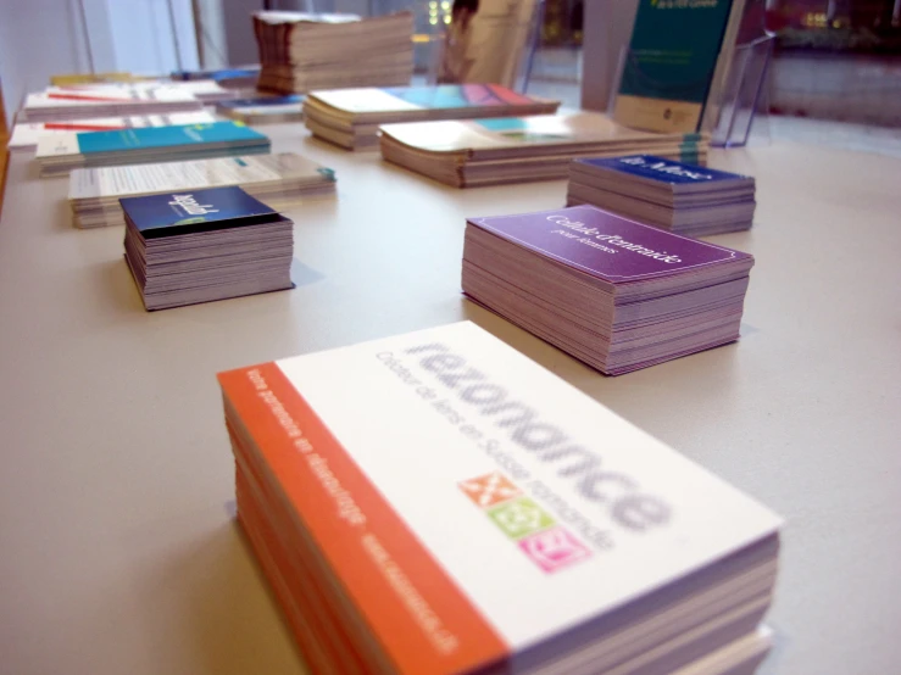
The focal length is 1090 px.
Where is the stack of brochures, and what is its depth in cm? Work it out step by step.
Pixel: (524, 146)
Edges: (383, 151), (707, 141)
Span in pixels = √((707 - 383)² + (151 - 141)²) = 324 px
True span ≈ 19.4 cm
Depth = focal length · true span / span in pixels = 1090 · 19.4 / 324 = 65.3 cm
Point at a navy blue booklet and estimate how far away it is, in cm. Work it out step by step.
Pixel: (195, 211)
Edges: (126, 215), (276, 211)
Span in pixels = √((276 - 126)² + (215 - 211)²) = 150 px
True span ≈ 6.1 cm
Depth = focal length · true span / span in pixels = 1090 · 6.1 / 150 = 44.3 cm
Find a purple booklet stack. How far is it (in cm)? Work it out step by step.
Pixel: (606, 284)
Edges: (465, 257), (740, 311)
Span in pixels = √((740 - 465)² + (311 - 257)²) = 280 px
True span ≈ 10.1 cm
Depth = focal length · true span / span in pixels = 1090 · 10.1 / 280 = 39.3 cm
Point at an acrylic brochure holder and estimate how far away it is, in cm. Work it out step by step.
Pixel: (732, 94)
Edges: (607, 98), (765, 93)
Span in pixels = √((765 - 607)² + (98 - 93)²) = 158 px
True span ≈ 10.8 cm
Depth = focal length · true span / span in pixels = 1090 · 10.8 / 158 = 74.5 cm
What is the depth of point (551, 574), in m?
0.249
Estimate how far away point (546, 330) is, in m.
0.403
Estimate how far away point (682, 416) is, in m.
0.358
